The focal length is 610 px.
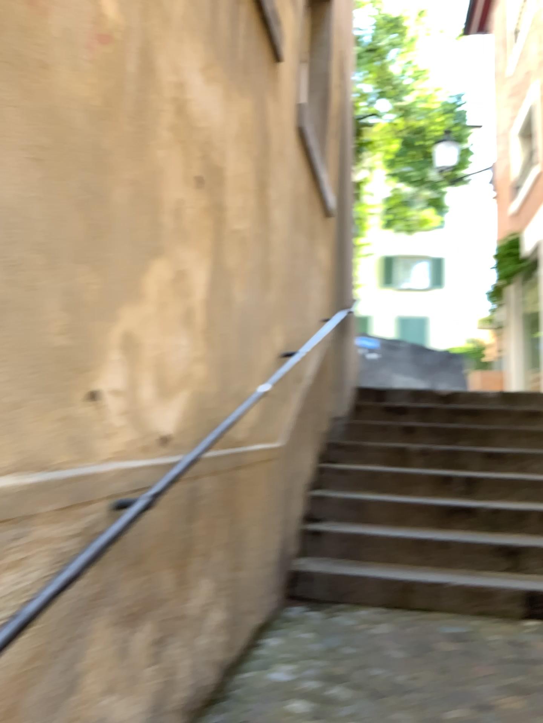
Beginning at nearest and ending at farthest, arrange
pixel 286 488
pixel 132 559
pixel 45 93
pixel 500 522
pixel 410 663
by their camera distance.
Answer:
pixel 45 93, pixel 132 559, pixel 410 663, pixel 286 488, pixel 500 522

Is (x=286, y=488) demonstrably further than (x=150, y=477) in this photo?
Yes

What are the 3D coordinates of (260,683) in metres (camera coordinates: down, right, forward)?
(1.08, -0.04, 2.03)

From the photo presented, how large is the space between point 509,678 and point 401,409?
2.81 meters

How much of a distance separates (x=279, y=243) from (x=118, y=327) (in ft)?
6.10

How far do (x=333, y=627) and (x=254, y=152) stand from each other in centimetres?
204

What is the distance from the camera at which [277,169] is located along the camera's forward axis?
300cm

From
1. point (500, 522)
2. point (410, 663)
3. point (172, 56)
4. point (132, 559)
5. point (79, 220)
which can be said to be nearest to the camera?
point (79, 220)

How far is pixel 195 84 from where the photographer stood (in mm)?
1806

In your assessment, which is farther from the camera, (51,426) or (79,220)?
(79,220)

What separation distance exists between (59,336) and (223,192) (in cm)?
113

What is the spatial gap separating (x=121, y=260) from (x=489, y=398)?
4.10 meters

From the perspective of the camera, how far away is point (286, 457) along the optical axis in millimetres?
3178

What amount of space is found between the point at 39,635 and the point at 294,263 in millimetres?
2765

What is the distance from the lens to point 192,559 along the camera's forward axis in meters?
1.76

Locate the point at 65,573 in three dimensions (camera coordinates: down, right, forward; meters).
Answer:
(0.36, -0.35, 1.02)

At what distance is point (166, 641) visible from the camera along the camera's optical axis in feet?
5.18

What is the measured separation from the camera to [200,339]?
1870 millimetres

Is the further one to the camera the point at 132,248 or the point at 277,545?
the point at 277,545

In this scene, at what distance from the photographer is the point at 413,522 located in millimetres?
3562

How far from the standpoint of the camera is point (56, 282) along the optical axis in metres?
1.10

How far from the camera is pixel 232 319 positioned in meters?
2.21

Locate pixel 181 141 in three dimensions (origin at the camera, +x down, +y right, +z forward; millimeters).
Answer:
(-610, -256, 1697)
